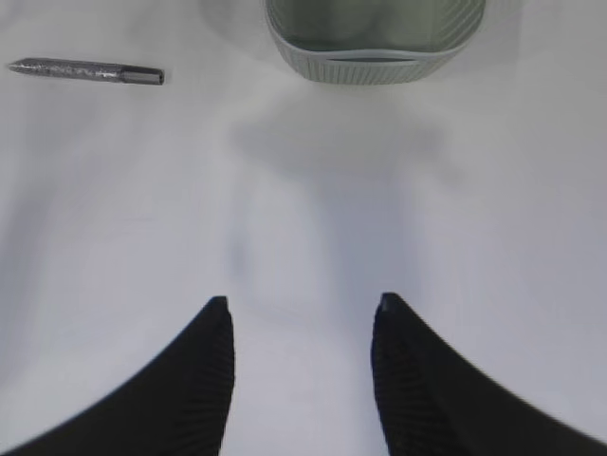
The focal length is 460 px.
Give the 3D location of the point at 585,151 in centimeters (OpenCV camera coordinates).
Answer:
(23.3, -4.8, 39.0)

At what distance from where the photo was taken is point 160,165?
396 mm

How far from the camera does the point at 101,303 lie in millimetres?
386

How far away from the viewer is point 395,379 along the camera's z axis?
0.098m

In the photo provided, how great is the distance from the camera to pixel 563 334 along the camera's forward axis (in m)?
0.377

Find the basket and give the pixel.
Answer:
(375, 47)

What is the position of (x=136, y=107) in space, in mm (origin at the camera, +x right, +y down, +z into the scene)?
(-145, -87, 400)

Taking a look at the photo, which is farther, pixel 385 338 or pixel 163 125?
pixel 163 125

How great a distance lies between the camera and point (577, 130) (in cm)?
39.1

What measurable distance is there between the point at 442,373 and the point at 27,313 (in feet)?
1.316

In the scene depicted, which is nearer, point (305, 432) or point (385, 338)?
point (385, 338)

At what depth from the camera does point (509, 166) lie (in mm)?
390

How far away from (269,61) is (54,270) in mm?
252

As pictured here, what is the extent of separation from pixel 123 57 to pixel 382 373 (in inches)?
15.06

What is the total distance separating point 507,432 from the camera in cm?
6.4

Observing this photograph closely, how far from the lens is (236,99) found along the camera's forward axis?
0.399 meters

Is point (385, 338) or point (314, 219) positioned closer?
point (385, 338)

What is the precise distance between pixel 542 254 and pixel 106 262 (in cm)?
35.9

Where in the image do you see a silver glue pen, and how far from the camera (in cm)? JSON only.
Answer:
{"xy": [85, 70], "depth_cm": 39.5}
